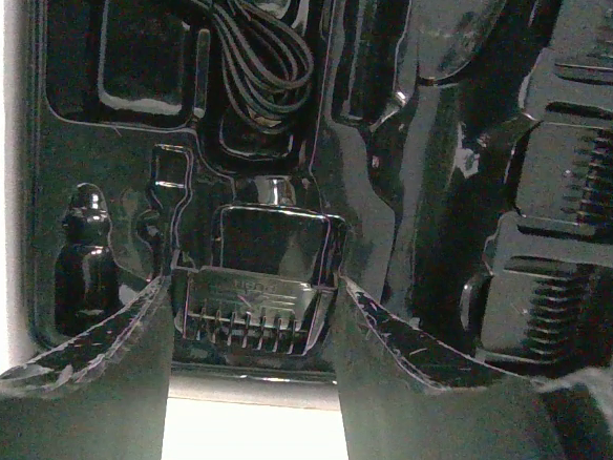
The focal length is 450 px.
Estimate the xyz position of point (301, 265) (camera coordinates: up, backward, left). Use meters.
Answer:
(-0.014, -0.182, 0.002)

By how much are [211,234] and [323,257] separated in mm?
46

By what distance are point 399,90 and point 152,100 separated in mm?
103

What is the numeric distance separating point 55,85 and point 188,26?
0.199ft

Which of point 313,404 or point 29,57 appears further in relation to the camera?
point 313,404

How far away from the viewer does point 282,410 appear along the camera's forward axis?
189 mm

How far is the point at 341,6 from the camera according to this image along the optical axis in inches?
6.47

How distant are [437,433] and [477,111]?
5.99 inches

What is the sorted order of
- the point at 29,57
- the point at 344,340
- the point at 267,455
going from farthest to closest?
the point at 267,455 → the point at 29,57 → the point at 344,340

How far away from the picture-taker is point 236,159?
18.1 cm

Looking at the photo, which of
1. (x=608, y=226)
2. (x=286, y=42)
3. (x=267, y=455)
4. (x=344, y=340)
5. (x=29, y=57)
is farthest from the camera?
(x=267, y=455)

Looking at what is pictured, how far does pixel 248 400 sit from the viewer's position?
0.185 metres

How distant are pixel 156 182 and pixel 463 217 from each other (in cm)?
12.4

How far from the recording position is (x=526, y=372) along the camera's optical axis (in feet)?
0.676

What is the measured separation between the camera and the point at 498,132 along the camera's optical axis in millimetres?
185

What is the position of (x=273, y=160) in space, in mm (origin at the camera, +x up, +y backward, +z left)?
(28, -182, 14)

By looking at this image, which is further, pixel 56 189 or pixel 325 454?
pixel 325 454

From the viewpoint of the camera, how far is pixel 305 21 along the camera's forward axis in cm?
18.0

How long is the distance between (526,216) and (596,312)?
5.5cm

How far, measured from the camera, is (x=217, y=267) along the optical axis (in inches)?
6.91

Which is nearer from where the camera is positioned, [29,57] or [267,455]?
[29,57]

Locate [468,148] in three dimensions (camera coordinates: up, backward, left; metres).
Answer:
(0.032, -0.188, -0.064)

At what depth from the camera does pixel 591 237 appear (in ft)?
0.640
